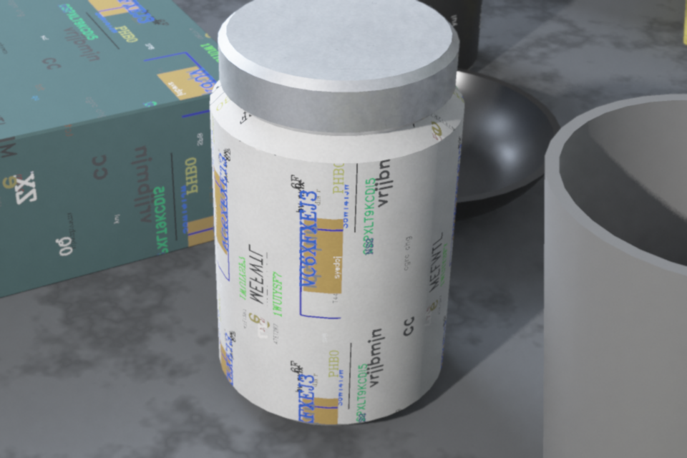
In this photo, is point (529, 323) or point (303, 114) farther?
point (529, 323)

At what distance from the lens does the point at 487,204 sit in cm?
42.6

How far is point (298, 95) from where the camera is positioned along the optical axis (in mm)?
303

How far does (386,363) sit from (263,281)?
4.2cm

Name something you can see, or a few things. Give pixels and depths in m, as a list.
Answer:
- jar (334,203): 0.314 m

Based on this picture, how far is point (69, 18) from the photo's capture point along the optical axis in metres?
0.456

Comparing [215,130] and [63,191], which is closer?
[215,130]

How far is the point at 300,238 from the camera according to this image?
0.322 m

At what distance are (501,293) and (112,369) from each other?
5.07 inches

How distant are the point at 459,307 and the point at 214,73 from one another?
0.368 ft

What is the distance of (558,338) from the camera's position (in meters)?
0.274

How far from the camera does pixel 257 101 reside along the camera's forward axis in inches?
12.20

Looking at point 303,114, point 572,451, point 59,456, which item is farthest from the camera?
point 59,456

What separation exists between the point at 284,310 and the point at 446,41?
0.082 meters

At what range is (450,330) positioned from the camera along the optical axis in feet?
1.316

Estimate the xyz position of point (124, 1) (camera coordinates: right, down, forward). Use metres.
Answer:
(-0.081, -0.085, 0.471)

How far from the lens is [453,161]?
330mm

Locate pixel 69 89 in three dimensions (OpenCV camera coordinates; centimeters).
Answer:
(-8.8, -4.5, 41.0)
